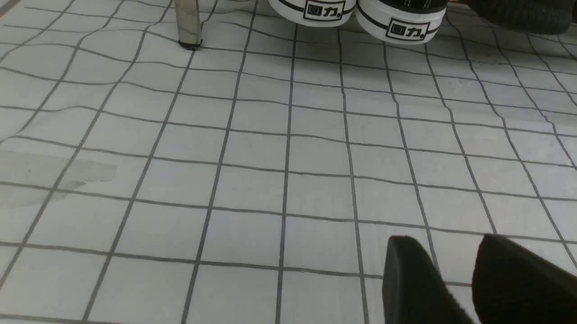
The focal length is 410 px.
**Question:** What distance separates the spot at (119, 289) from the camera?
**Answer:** 8.5 in.

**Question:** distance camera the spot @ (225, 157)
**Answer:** 11.9 in.

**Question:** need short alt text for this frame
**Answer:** Dark gripper tips over a white surface with dark grid lines, with white shoe toes at the top edge.

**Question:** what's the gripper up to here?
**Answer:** No clear task is visible; the dark gripper is over a white grid-patterned surface and isn't visibly holding anything.

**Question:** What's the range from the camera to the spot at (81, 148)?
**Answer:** 11.5 in.

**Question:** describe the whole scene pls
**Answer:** A white surface with wavy dark grid lines fills most of the view, with a greyish patch on the left. Along the top edge are two white rounded shoe toes with dark markings, a pale leg-like post to their left and a dark object to their right. Two dark gripper tips come in at the bottom right.

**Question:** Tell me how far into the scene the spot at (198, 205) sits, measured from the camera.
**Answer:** 10.5 in.

